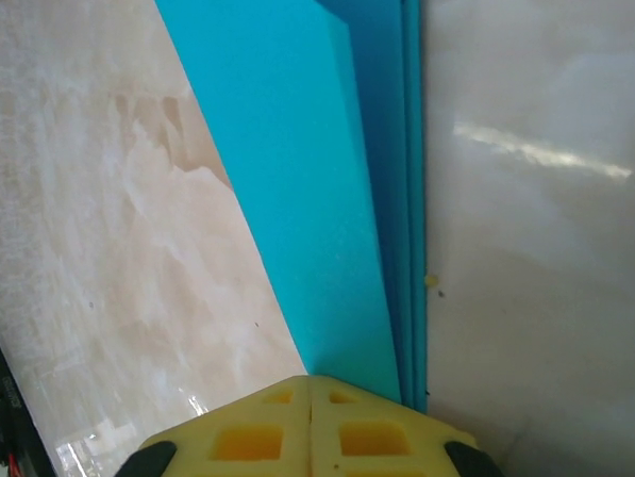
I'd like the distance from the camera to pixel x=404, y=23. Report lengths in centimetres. About 6.8 cm
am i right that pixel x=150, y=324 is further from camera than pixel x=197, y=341 Yes
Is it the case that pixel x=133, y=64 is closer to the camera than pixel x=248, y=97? No
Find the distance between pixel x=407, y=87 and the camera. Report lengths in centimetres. About 6.8 cm
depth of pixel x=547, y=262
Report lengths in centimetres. About 6.1 cm
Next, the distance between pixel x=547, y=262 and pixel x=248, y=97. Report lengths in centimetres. About 5.9 cm
